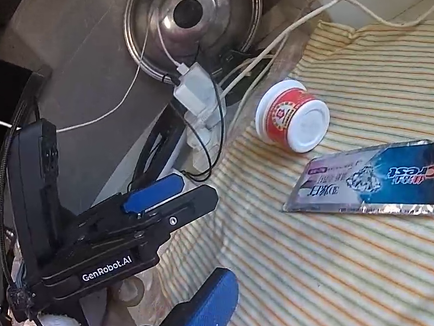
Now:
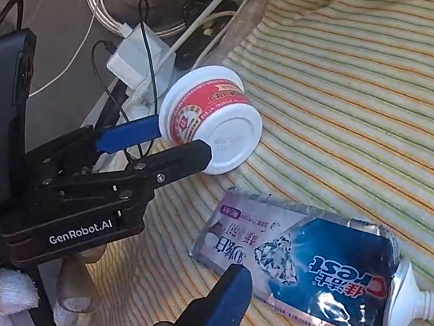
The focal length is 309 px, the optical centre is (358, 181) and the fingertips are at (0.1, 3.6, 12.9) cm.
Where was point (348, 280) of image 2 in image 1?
[414, 174]
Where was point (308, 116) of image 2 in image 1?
[356, 109]
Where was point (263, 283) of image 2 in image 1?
[356, 198]
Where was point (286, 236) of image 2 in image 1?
[368, 165]
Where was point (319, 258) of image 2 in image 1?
[393, 168]
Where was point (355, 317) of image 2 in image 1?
[422, 195]
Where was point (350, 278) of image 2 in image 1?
[414, 173]
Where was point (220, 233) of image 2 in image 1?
[312, 185]
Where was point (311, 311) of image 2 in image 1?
[393, 201]
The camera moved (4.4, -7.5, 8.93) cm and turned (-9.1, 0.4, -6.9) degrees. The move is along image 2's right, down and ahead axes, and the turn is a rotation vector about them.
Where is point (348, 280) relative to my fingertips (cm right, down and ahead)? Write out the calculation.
Match in image 1: (414, 174)
Lens distortion: small
Corrected for the turn = (414, 174) rotated by (9.1, -0.4, 6.9) degrees = (416, 131)
Shift in y = 131 - 280 = -149 px
Pixels from centre = 131 - 181 = -50 px
Depth = (focal length * move down - pixels from centre * move ahead) / shift = (309 * (-7.5) - (-50) * 8.93) / (-149) = (-2317.5 - (-446.5)) / (-149) = -1871 / (-149) = 12.6 cm
Right of the camera ~ -0.4 cm
Down from the camera ~ 4.2 cm
Offset = (right, down, depth) - fingertips = (-0.4, 4.2, 12.6) - (0.1, 3.6, 12.9) = (-0.5, 0.6, -0.3) cm
Between the fingers? yes
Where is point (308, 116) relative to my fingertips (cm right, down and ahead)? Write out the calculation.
Match in image 1: (356, 109)
Lens distortion: small
Corrected for the turn = (356, 109) rotated by (9.1, -0.4, 6.9) degrees = (366, 55)
Shift in y = 55 - 116 = -61 px
Pixels from centre = 55 - 181 = -126 px
Depth = (focal length * move down - pixels from centre * move ahead) / shift = (309 * (-7.5) - (-126) * 8.93) / (-61) = (-2317.5 - (-1125.18)) / (-61) = -1192.32 / (-61) = 19.5 cm
Right of the camera ~ -3.3 cm
Down from the camera ~ -4.2 cm
Offset = (right, down, depth) - fingertips = (-3.3, -4.2, 19.5) - (0.1, 3.6, 12.9) = (-3.4, -7.8, 6.6) cm
Between the fingers? no
